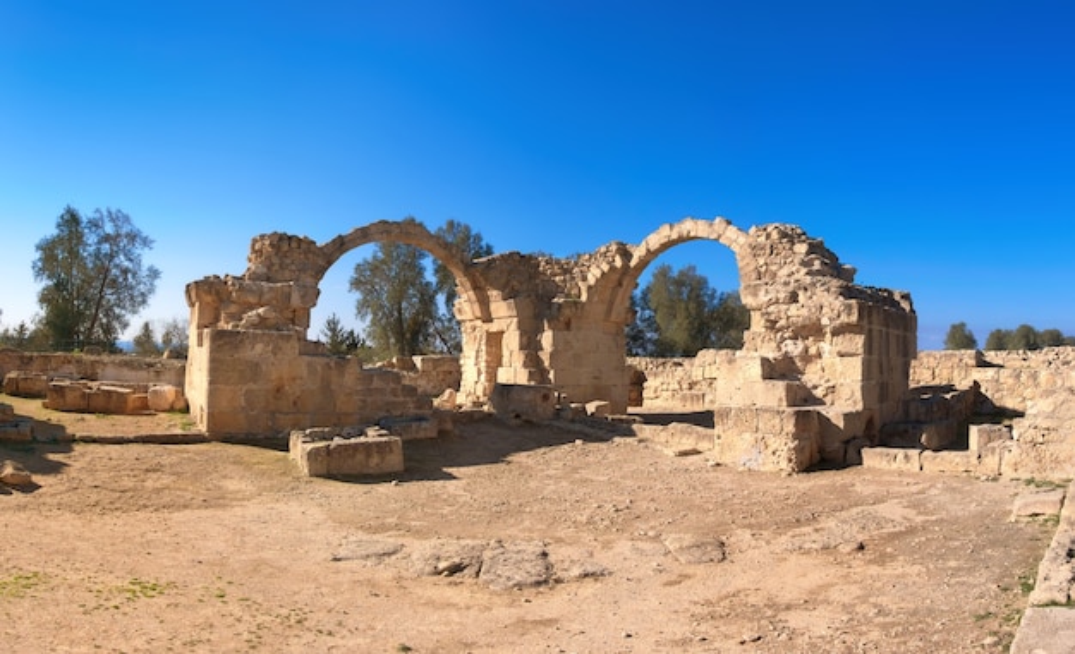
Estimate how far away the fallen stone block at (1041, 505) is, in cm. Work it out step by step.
Endpoints: (1012, 505), (1063, 502)
Real span ≈ 36.2 cm
Span in pixels = √((1063 - 1012)² + (505 - 502)²) = 51 px
Focal length ≈ 820 px
Depth = focal length · real span / span in pixels = 820 · 36.2 / 51 = 582.0 cm
